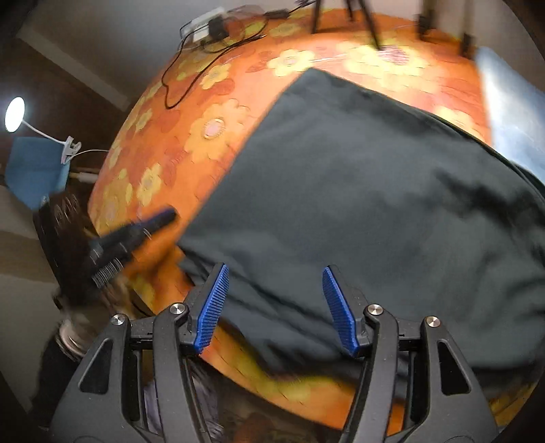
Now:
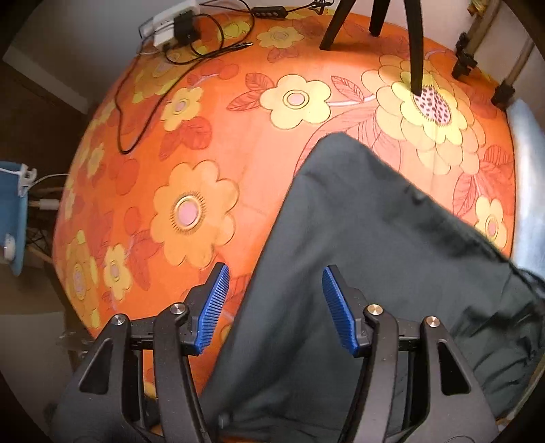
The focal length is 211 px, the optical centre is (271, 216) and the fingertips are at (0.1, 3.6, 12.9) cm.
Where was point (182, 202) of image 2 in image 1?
[211, 124]
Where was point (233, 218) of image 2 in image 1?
[243, 124]
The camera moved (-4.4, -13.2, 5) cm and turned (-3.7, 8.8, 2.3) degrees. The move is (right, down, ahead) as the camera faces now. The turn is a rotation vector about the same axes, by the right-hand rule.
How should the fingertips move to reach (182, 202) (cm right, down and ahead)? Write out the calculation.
Same point in image 1: (211, 124)
Lens distortion: too large to triangulate
Depth by eye ≈ 20.0 cm
Right of the camera ≈ -9.0 cm
Down from the camera ≈ -1.4 cm
Offset = (right, down, depth) − fingertips = (-9.0, -1.4, 20.0) − (0.1, 3.6, 12.9) = (-9.1, -5.0, 7.1) cm
Would closing now pinch that exact spot? no
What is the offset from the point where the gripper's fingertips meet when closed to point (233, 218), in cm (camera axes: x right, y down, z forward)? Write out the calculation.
Same point in image 1: (243, 124)
Lens distortion: too large to triangulate
Depth by eye ≈ 18.4 cm
Right of the camera = (x − centre x) × depth ÷ focal length = (233 − 271) × 18.4 ÷ 211 = -3.3 cm
Down from the camera = (y − centre y) × depth ÷ focal length = (218 − 216) × 18.4 ÷ 211 = 0.2 cm
Offset = (right, down, depth) − fingertips = (-3.3, 0.2, 18.4) − (0.1, 3.6, 12.9) = (-3.4, -3.4, 5.5) cm
Would closing now pinch that exact spot? no
